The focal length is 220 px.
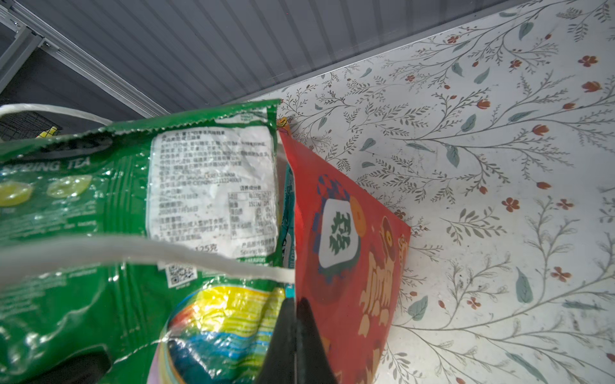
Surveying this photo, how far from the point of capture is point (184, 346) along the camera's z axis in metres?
0.098

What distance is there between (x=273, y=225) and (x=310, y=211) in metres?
0.022

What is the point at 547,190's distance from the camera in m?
0.260

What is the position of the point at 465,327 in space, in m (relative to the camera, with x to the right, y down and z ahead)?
(0.198, 0.154, 0.251)

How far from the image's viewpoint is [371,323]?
0.154m

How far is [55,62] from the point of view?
587 millimetres

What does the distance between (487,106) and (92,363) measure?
476 millimetres

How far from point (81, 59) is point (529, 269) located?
1049 mm

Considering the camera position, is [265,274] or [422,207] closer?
[265,274]

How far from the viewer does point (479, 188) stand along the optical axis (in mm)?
293

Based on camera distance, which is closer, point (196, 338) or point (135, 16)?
point (196, 338)

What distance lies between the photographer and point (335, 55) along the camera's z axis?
1.743 feet

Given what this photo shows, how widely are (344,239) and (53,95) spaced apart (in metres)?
0.857

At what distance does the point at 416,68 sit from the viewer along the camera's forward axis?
406 millimetres

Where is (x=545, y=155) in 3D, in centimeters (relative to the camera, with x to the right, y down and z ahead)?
(31.6, -3.7, 27.2)

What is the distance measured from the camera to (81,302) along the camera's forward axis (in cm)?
8.4

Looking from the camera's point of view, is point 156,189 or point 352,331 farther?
point 352,331
